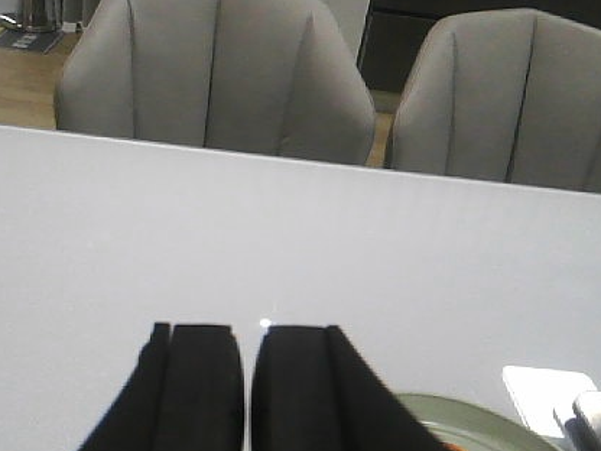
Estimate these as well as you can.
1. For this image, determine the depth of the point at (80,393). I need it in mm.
486 mm or so.
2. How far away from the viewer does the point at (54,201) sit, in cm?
It's roughly 70.9 cm from the lens.
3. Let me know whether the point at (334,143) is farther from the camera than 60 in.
No
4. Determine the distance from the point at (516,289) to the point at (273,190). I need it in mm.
Somewhere around 282 mm.
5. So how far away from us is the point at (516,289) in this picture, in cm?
Maybe 71.3 cm.
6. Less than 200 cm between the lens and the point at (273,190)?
Yes
